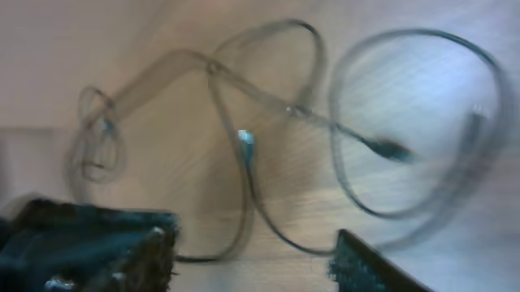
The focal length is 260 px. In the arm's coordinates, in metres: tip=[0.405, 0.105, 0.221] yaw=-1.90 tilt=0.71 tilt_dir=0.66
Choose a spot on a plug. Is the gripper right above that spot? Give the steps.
Plug: at (388, 149)
Going straight down, the gripper lands at: (384, 167)
Gap right in the image ≈ 0.003 m
Gap up in the image ≈ 0.018 m
Image right, in the arm's axes = (cos(yaw), sin(yaw)) = (cos(-1.90), sin(-1.90)) = (-0.323, -0.946)
Image up, in the arm's axes = (-sin(yaw), cos(yaw)) = (0.946, -0.323)
Move = gap right × image right + gap up × image up = 0.003 × (-0.323, -0.946) + 0.018 × (0.946, -0.323) = (0.016, -0.009) m
Target = tip + move = (0.405, 0.105) + (0.016, -0.009) = (0.421, 0.096) m
Length of the move = √(0.016² + (-0.009)²) = 0.018 m
Lined up (within 0.02 m)? 0.018 < 0.02, so yes
